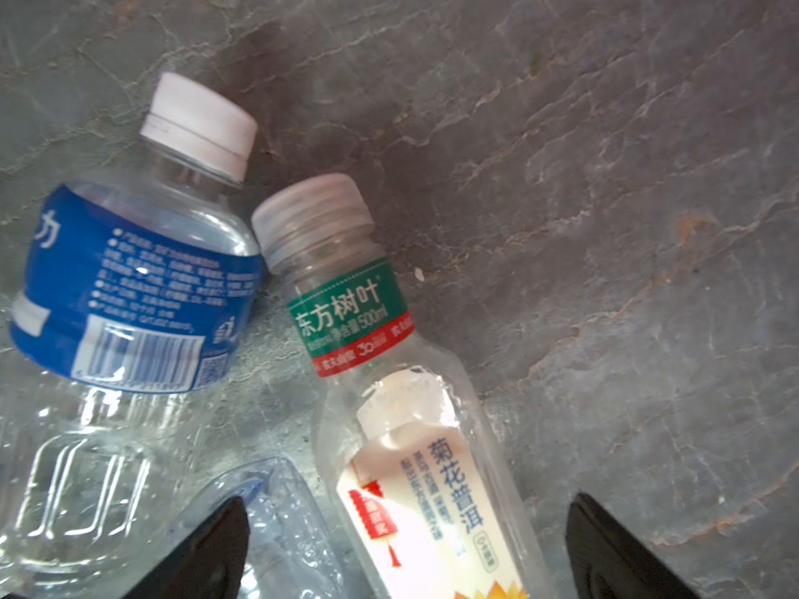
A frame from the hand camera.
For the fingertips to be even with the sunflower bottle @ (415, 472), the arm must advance 1.9 centimeters.
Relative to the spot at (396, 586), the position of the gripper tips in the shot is higher.
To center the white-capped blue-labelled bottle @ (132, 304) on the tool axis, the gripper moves 7.4 centimeters left and 4.4 centimeters up.
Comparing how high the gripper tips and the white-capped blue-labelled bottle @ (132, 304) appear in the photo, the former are lower.
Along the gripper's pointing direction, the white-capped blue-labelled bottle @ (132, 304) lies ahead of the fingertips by 3.0 centimeters.
